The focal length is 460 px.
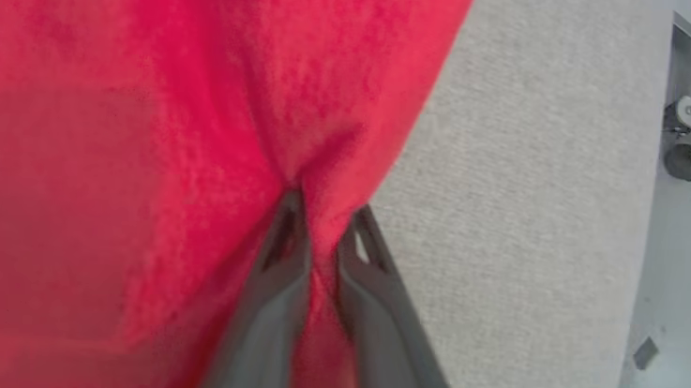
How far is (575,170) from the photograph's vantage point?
0.220 metres

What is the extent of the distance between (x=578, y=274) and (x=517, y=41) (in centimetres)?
11.3

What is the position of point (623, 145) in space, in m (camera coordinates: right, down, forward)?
(0.144, -0.025, 0.239)

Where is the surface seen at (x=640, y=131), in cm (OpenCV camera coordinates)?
(15.8, -3.4, 24.7)

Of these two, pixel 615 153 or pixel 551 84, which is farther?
pixel 615 153

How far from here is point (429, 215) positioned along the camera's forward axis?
182 mm

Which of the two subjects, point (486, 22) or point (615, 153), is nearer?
point (486, 22)

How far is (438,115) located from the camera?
0.183 m

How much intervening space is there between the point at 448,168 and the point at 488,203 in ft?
0.084

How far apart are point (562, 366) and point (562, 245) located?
0.190 ft

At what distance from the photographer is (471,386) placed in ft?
0.634

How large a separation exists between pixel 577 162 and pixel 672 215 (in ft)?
2.673

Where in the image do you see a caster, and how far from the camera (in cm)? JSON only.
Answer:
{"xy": [686, 163], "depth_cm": 80.7}

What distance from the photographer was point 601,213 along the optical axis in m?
0.230

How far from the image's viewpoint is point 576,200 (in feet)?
0.724

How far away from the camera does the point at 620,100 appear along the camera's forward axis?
0.237 m

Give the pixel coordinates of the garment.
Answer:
[12,155]

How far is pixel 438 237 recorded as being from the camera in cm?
18.4
